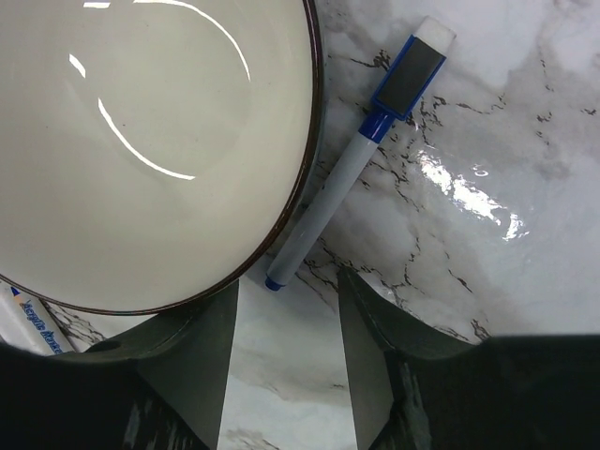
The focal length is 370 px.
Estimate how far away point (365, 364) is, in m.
0.09
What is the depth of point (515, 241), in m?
0.14
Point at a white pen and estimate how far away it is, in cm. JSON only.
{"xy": [422, 56], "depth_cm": 11.2}
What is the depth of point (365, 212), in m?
0.14
